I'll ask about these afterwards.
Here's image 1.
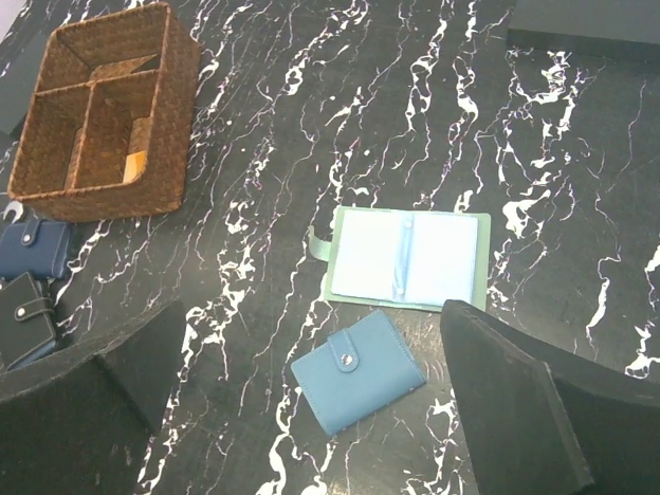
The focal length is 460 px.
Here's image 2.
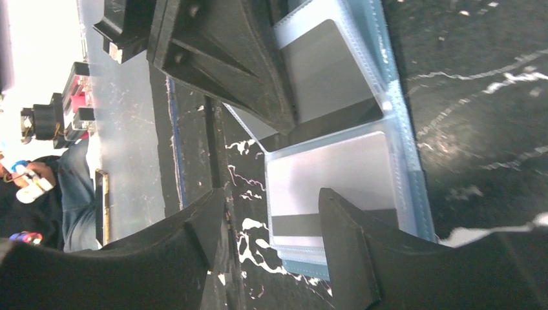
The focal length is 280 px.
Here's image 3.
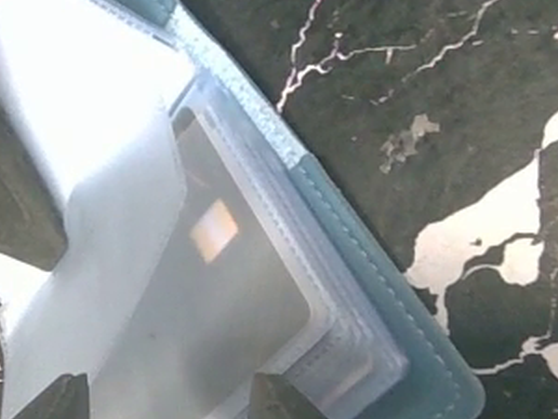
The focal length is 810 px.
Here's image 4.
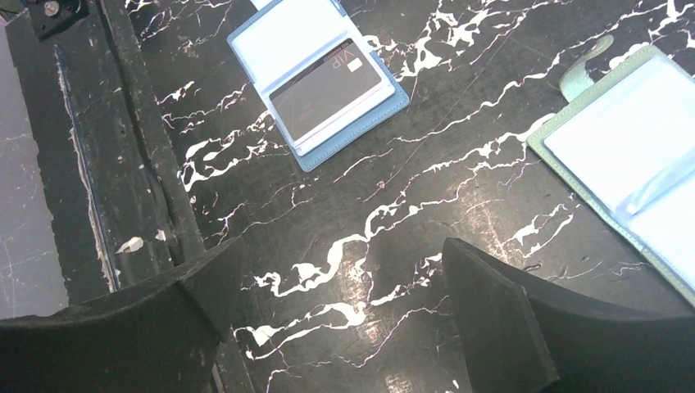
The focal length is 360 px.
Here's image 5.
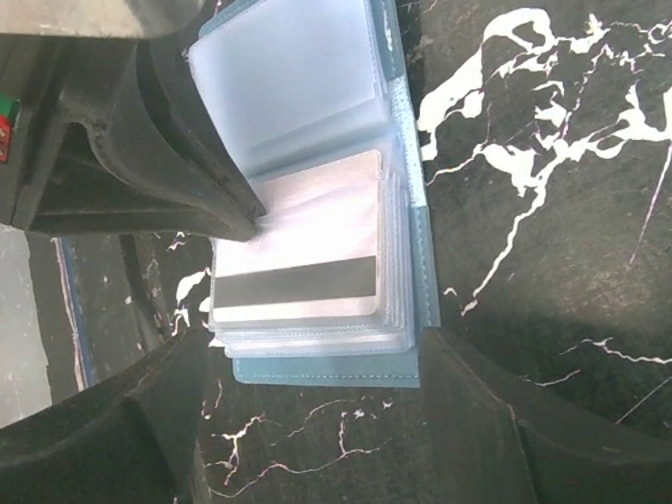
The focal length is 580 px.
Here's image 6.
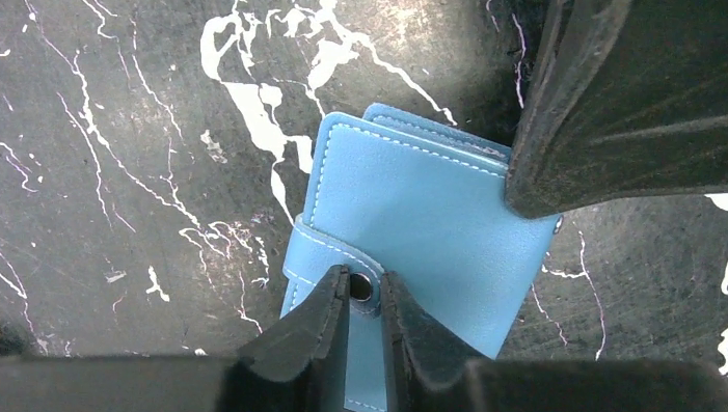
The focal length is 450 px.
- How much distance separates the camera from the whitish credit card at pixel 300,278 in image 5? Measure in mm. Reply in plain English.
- Looking through the camera, the whitish credit card at pixel 300,278 in image 5 is about 204 mm away.
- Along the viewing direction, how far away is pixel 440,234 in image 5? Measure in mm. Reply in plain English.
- The range from the camera to pixel 440,234 in image 5 is 186 mm.
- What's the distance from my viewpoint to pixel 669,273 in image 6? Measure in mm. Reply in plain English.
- Along the camera's viewing axis, pixel 669,273 in image 6 is 157 mm out.
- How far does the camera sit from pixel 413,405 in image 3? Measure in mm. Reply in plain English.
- Looking through the camera, pixel 413,405 in image 3 is about 151 mm away.
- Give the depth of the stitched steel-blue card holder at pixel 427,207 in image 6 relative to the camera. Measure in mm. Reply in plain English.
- The camera sees the stitched steel-blue card holder at pixel 427,207 in image 6 at a depth of 136 mm.
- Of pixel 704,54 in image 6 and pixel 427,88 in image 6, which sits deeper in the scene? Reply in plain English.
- Looking at pixel 704,54 in image 6 and pixel 427,88 in image 6, the one further back is pixel 427,88 in image 6.
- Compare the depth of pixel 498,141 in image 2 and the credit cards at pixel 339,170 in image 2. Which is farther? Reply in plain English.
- Given pixel 498,141 in image 2 and the credit cards at pixel 339,170 in image 2, the farther one from the lens is the credit cards at pixel 339,170 in image 2.
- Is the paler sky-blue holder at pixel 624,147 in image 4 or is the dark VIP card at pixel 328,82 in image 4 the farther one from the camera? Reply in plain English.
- Between the paler sky-blue holder at pixel 624,147 in image 4 and the dark VIP card at pixel 328,82 in image 4, the object deeper in the scene is the dark VIP card.
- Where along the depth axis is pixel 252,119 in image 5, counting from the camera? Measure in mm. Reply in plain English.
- Pixel 252,119 in image 5 is at a depth of 229 mm.
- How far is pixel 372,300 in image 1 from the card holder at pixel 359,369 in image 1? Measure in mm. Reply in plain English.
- Measured point to point, pixel 372,300 in image 1 and the card holder at pixel 359,369 in image 1 are 72 mm apart.
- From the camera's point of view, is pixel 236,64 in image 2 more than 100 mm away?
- yes
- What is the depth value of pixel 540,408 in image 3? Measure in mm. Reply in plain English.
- The distance from the camera to pixel 540,408 in image 3 comes out to 138 mm.
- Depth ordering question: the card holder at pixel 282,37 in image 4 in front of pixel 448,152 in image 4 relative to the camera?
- no
